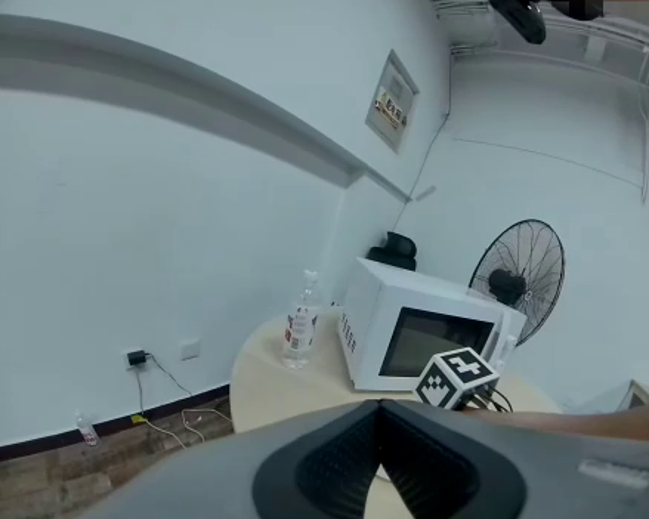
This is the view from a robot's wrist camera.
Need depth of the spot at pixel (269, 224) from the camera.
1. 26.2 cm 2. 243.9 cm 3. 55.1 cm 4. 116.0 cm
4. 116.0 cm
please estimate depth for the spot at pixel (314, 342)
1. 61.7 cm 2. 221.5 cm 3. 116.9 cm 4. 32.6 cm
1. 61.7 cm
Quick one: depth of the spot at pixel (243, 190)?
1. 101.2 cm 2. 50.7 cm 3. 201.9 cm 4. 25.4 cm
1. 101.2 cm
